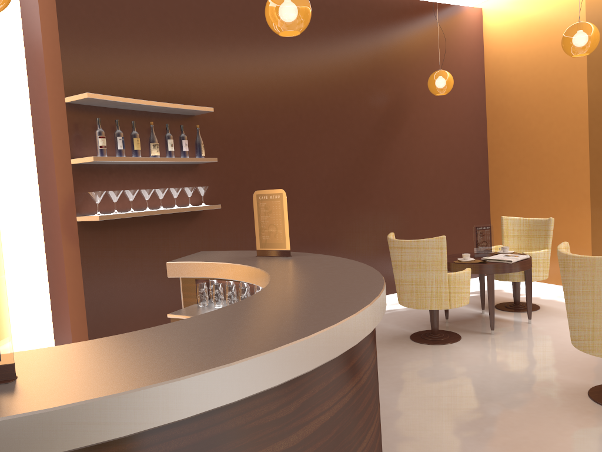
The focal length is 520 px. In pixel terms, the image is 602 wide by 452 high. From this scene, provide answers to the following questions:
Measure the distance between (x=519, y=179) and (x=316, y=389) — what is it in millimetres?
6093

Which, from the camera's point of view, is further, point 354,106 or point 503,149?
point 503,149

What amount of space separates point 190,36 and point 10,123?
1.71 m

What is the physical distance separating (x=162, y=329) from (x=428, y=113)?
5861 mm

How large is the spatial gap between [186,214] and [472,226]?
167 inches

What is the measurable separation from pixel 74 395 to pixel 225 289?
2.12 metres

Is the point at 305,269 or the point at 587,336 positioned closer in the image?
the point at 305,269

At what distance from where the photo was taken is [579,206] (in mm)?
6110

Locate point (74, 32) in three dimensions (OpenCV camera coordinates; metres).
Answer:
(-1.68, -1.44, 3.87)

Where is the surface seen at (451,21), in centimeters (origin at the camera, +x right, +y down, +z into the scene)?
(200, -272, 693)

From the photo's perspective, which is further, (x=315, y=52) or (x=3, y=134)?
(x=315, y=52)

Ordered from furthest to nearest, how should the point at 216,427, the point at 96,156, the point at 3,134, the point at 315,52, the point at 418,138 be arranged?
the point at 418,138 > the point at 315,52 > the point at 3,134 > the point at 96,156 > the point at 216,427

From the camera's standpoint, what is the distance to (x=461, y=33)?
7.01 metres

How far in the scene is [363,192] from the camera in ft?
20.7

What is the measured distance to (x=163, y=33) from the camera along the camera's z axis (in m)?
4.56

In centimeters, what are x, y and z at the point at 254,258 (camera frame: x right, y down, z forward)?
(-29, 20, 323)

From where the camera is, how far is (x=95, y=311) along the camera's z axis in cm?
397

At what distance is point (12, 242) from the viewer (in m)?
4.20

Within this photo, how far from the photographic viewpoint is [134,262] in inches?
169

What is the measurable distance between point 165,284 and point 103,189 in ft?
3.28

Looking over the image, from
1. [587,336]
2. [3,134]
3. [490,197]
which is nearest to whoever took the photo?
[587,336]

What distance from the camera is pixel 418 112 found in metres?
6.72

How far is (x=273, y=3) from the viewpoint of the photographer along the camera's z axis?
10.6 ft
